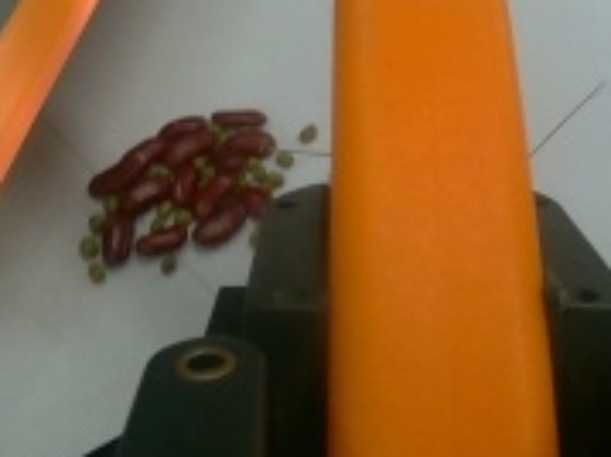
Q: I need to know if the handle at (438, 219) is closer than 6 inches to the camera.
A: Yes
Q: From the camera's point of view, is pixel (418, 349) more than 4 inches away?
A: No
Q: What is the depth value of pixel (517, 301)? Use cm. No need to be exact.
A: 8 centimeters
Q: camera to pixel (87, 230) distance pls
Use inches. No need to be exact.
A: 8 inches
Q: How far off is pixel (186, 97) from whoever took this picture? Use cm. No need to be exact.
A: 24 centimeters
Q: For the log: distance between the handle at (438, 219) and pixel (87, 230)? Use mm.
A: 151 millimeters
